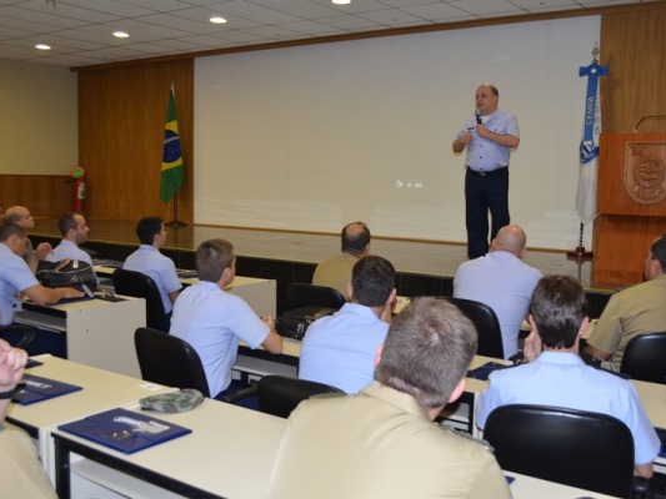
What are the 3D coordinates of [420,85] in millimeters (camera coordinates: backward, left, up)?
(-9802, -1185, 2225)

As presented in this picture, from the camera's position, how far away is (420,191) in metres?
9.93

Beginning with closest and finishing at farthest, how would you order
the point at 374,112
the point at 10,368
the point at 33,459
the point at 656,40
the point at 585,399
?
the point at 33,459, the point at 10,368, the point at 585,399, the point at 656,40, the point at 374,112

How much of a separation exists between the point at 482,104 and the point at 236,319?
150 inches

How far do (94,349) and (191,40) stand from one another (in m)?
7.24

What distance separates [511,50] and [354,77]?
2367 mm

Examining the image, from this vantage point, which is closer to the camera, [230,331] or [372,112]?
[230,331]

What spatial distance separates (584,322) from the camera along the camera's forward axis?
94.2 inches

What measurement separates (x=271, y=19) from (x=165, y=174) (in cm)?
384

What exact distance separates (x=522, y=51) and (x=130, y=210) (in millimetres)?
7670

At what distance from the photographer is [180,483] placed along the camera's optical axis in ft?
5.97

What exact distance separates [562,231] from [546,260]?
1.10m

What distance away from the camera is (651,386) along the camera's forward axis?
8.99 ft

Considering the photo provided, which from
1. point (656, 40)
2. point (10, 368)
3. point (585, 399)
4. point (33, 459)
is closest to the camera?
point (33, 459)

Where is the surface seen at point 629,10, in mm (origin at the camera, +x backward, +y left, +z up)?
(-8087, -3324, 2685)

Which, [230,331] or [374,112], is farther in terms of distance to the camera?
[374,112]

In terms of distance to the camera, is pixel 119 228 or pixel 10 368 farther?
pixel 119 228

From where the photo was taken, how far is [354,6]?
8372 mm

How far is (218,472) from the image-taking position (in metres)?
1.87

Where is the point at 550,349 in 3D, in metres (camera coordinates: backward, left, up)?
(-2.33, -0.70, -0.33)

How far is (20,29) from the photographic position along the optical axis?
10.1 m

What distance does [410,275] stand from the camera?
665 cm

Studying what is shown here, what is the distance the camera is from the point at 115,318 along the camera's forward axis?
14.8 ft
